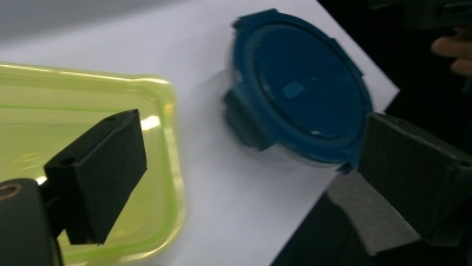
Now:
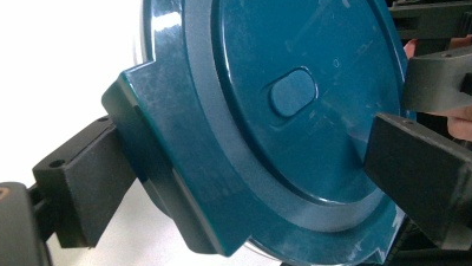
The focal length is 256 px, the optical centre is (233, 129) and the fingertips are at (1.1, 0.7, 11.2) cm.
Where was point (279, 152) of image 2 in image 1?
[289, 111]
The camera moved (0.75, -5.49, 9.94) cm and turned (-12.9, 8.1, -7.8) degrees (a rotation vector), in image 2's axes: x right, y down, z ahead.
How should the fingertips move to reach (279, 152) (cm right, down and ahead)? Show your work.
In image 1: (289, 111)
Lens distortion: small
With the camera's turn undone = (289, 111) rotated by (12.9, -8.1, 7.8) degrees = (259, 58)
Parallax in y = 58 − 152 = -94 px
Pixels from centre = 58 − 129 = -71 px
Depth = (focal length × move down − pixels from centre × move ahead) ÷ parallax = (256 × (-5.49) − (-71) × 9.94) ÷ (-94) = (-1405.44 − (-705.74)) ÷ (-94) = -699.7 ÷ (-94) = 7.4 cm
Right of the camera = (x − centre x) × depth ÷ focal length = (279 − 233) × 7.4 ÷ 256 = 1.3 cm
Down from the camera = (y − centre y) × depth ÷ focal length = (152 − 129) × 7.4 ÷ 256 = 0.7 cm
From the fingertips = (right, down, depth) − fingertips = (1.3, 0.7, 7.4) − (1.1, 0.7, 11.2) = (0.2, 0.0, -3.8) cm
Would the fingertips close on that exact spot? maybe
